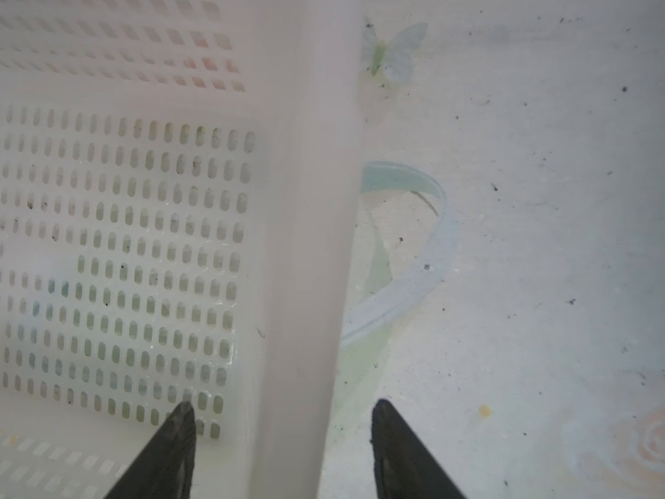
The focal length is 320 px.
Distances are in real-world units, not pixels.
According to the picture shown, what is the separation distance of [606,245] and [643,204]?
0.024 meters

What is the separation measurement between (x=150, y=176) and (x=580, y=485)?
0.282 metres

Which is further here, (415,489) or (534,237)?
(534,237)

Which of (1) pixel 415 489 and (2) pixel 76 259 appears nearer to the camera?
(1) pixel 415 489

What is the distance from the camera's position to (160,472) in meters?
0.065

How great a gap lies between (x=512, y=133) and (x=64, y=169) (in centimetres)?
25.5

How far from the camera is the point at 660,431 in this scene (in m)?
0.191

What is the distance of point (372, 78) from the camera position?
0.174 m

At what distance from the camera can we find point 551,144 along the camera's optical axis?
0.179m

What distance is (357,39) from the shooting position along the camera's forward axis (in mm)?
172

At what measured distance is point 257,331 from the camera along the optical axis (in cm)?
18.2

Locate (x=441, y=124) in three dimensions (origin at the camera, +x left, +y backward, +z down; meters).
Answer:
(-0.055, -0.177, -0.061)

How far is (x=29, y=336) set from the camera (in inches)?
7.19

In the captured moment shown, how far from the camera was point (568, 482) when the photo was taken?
0.634 ft

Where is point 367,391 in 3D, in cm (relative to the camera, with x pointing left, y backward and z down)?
(-1.8, -18.9, 7.5)

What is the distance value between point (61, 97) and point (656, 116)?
1.046ft

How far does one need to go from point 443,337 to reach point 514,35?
0.149m

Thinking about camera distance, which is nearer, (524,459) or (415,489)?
(415,489)

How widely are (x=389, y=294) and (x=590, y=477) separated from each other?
0.443 feet

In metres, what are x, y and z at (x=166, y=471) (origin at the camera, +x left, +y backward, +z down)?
(0.037, -0.068, 0.046)

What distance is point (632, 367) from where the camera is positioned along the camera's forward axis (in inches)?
7.41
